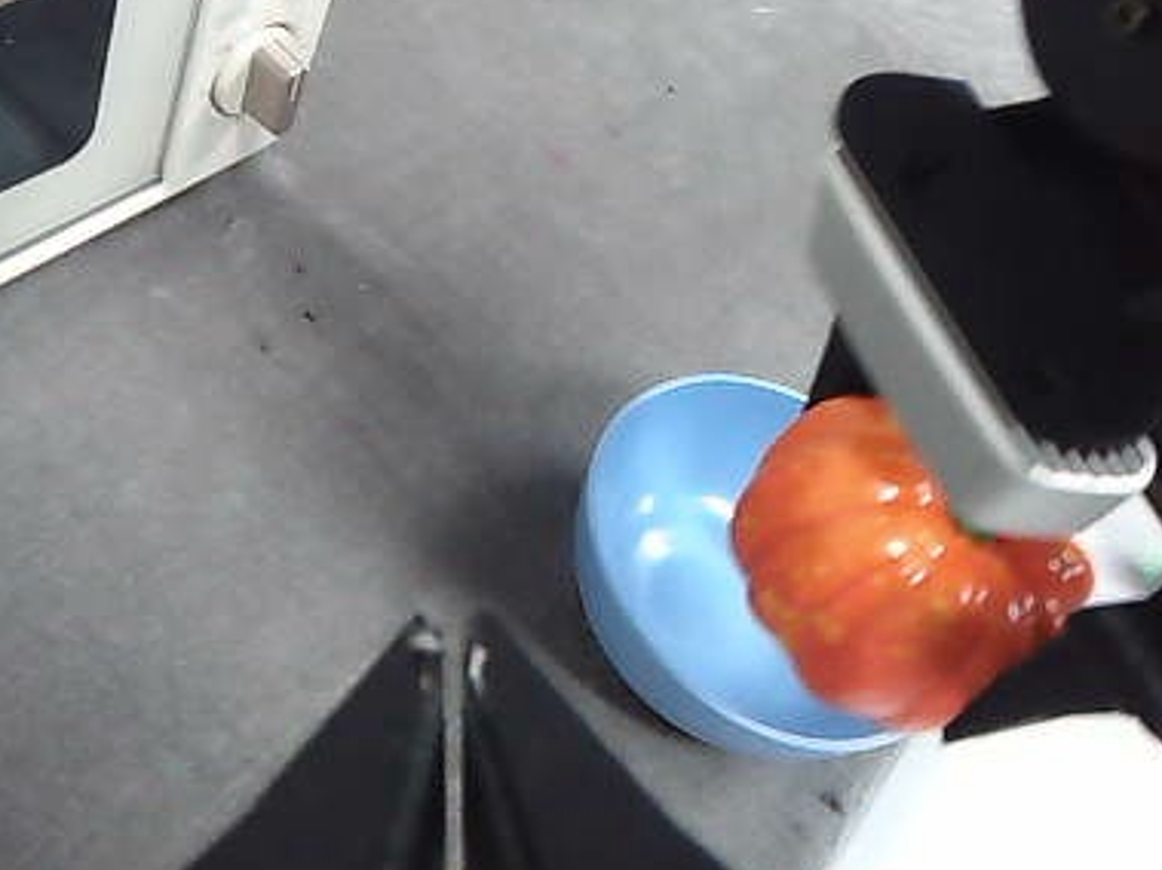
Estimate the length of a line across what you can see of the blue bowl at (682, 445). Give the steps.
Physical span ~ 13.0 cm
Edge pixels: (660, 388), (765, 756)
Apparent span = sqrt((765 - 660)**2 + (756 - 388)**2) = 383 px
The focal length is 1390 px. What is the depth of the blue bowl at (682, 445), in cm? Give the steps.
Depth = focal length * physical span / apparent span = 1390 * 13.0 / 383 = 47.2 cm
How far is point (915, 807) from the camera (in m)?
0.476
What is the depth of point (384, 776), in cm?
8.9
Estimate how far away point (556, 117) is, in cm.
64.4
